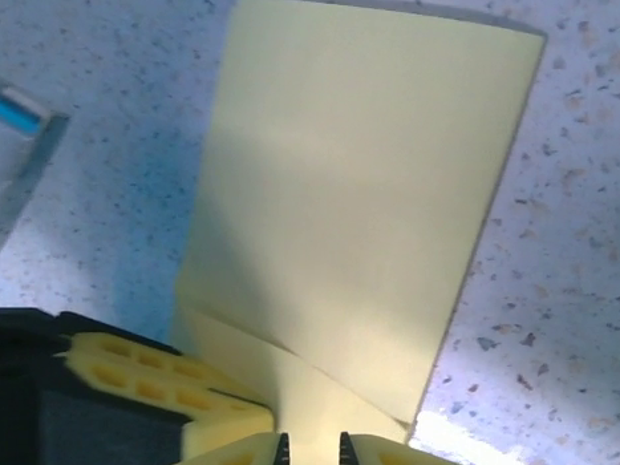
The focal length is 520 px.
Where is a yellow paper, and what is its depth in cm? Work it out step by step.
Location: (363, 126)
Edges: (284, 347), (393, 12)
Size in the image = √((393 − 284)² + (347 − 12)²) = 352 px
Real size ≈ 9.8 cm
Distance from the camera = focal length × real size / size in the image = 520 × 9.8 / 352 = 14.5 cm
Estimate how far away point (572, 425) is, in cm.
11.5
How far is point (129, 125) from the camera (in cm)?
19.4
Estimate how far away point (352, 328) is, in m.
0.145
